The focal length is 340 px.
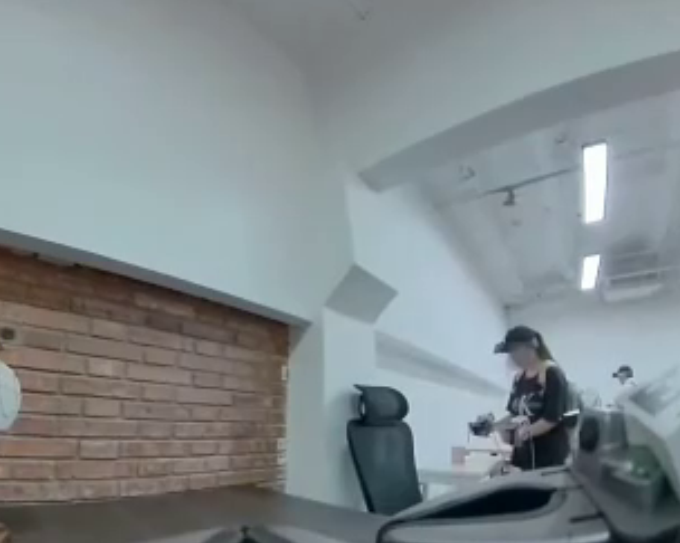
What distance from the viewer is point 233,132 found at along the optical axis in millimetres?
1301

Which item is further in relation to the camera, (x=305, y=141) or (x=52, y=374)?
(x=305, y=141)

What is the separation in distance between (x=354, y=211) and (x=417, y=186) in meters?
1.795

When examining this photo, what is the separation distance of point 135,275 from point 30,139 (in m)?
0.466

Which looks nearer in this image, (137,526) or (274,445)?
(137,526)

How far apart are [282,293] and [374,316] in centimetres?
52.8

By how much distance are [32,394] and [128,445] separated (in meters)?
0.305

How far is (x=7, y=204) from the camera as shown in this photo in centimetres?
54.8

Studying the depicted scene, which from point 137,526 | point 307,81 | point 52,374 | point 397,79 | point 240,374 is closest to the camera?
point 137,526

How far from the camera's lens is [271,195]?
137.8cm

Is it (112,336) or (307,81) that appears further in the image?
(307,81)

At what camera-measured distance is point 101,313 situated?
2.542 feet

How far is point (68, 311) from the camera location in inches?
27.48

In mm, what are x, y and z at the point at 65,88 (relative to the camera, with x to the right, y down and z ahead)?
(-717, -589, 751)

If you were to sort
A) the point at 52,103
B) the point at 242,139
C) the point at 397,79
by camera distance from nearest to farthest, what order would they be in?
the point at 52,103 < the point at 242,139 < the point at 397,79

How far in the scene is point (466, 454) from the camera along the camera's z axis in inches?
69.29

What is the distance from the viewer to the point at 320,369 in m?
1.260

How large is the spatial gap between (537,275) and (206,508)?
5.179 meters

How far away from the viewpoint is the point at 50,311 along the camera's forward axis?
2.155 ft

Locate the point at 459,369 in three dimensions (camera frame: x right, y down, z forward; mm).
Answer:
(1062, 802, 2897)

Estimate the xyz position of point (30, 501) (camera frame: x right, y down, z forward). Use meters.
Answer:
(-0.712, 0.515, 0.439)

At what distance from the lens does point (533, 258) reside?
434.2cm

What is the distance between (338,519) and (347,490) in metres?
0.503
